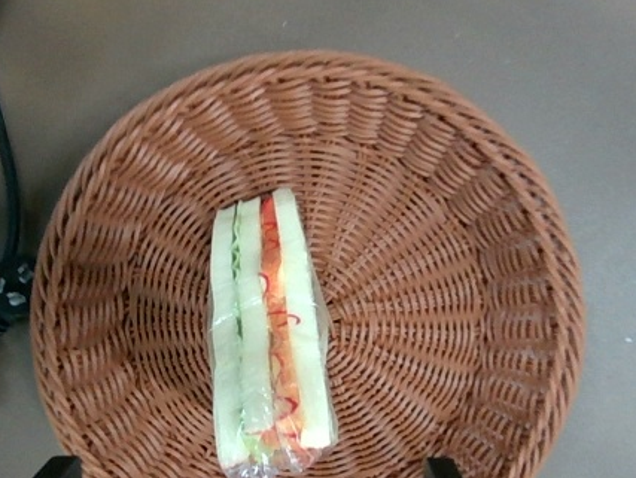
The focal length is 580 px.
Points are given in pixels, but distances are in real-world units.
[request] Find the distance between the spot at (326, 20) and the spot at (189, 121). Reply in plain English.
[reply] They're about 10.8 cm apart.
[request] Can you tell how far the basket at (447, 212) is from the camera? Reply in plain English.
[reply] Depth: 34.3 cm.
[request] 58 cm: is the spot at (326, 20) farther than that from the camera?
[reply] No.
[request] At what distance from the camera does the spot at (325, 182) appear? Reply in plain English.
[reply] It's about 33.7 cm away.
